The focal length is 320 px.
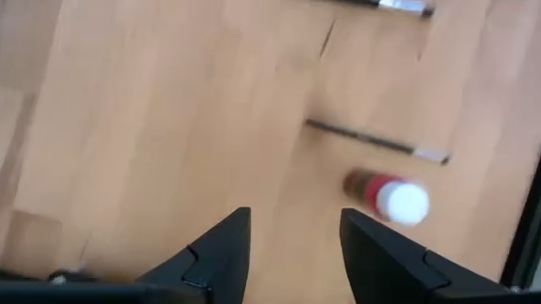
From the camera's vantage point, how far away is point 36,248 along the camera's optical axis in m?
0.290

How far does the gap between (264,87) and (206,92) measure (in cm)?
5.3

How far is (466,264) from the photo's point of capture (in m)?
0.314

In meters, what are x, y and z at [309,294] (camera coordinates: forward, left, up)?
(0.306, -0.038, -0.138)

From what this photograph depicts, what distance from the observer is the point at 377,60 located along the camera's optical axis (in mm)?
304

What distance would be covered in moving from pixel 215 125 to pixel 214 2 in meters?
0.110

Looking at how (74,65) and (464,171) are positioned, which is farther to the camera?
(464,171)

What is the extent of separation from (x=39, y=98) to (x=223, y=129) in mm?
169

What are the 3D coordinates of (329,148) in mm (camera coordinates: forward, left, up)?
(304, -55, 3)

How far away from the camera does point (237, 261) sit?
0.261ft

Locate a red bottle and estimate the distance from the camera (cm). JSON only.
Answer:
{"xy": [388, 194], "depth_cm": 21.3}

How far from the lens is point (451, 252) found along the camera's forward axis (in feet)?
1.026

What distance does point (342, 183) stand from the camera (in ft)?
1.001

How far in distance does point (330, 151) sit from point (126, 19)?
0.221 meters

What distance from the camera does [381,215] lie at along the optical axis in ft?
0.739

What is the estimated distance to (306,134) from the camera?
30.2cm
